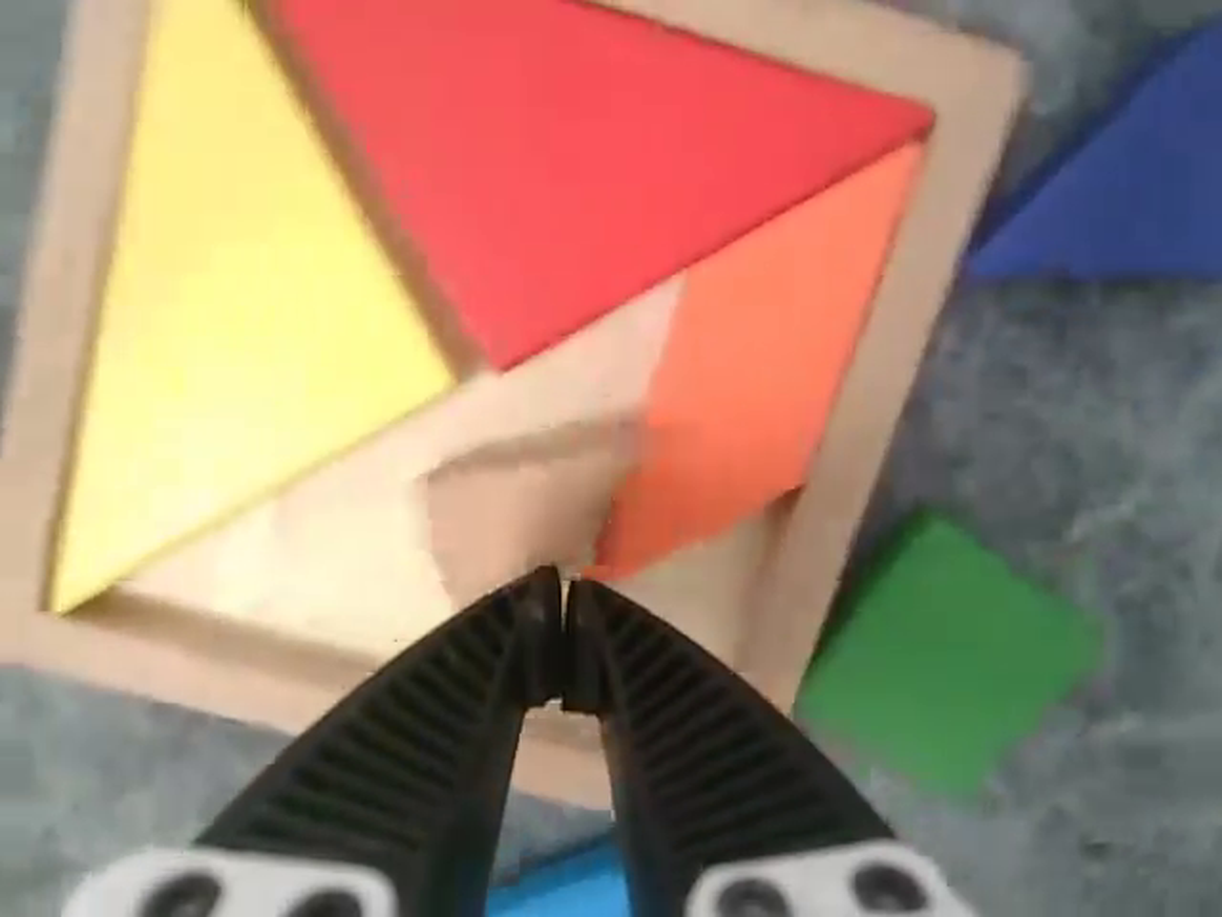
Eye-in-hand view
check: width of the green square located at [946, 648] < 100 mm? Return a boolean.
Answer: true
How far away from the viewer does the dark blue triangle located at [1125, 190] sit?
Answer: about 120 mm
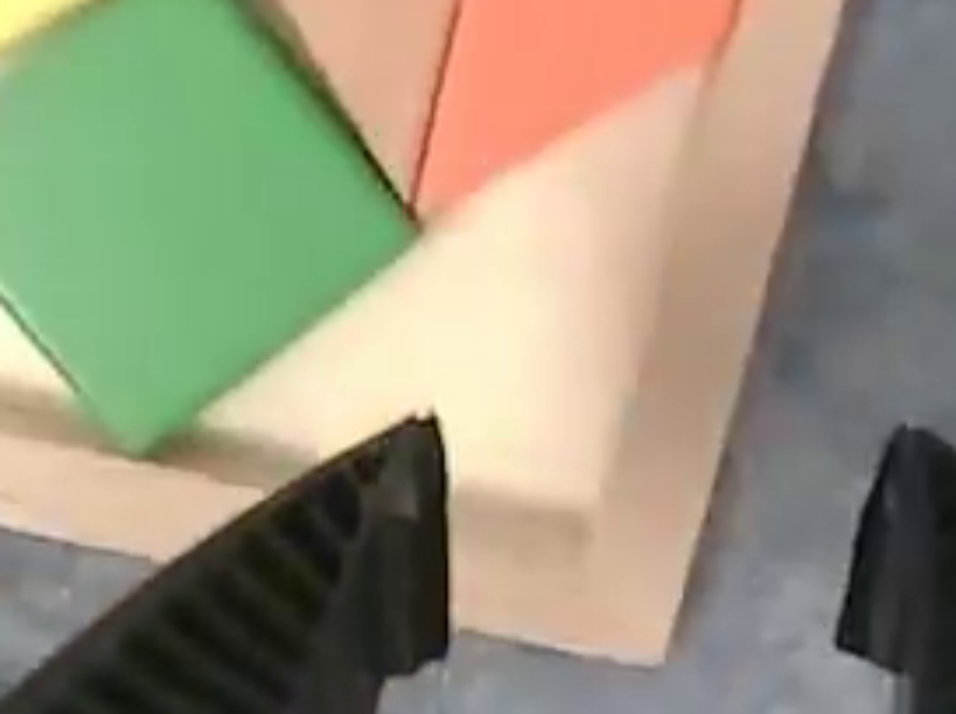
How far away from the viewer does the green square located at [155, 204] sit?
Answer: about 153 mm
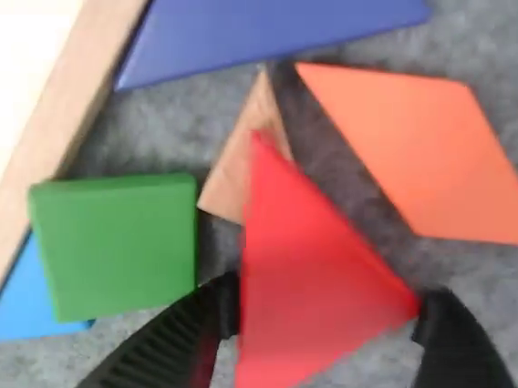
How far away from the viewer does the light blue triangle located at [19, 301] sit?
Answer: about 111 mm
